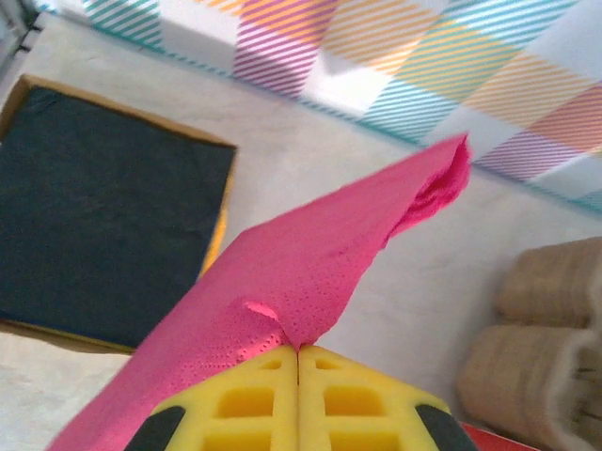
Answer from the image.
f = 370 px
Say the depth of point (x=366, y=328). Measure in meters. 0.409 meters
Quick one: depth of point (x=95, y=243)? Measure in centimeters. 32.4 centimeters
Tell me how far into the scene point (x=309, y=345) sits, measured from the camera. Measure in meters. 0.088 meters
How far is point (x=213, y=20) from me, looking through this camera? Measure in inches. 15.3 inches
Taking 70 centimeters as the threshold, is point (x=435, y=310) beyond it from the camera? no
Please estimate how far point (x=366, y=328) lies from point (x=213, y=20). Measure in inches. 14.6 inches
